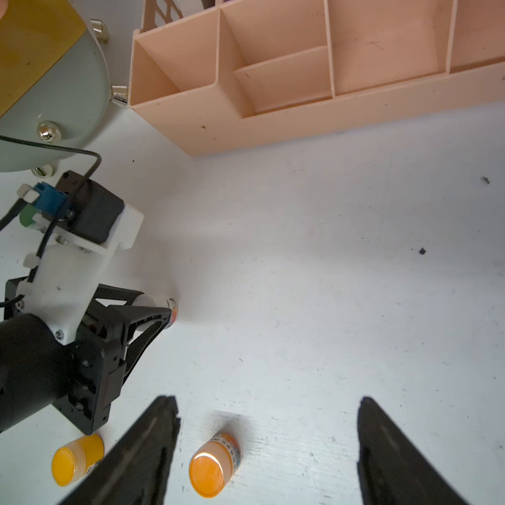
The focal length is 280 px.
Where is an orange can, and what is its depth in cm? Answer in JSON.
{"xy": [213, 467], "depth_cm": 22.7}
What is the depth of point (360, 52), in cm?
23.9
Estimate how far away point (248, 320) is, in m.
0.27
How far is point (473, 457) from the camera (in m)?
0.20
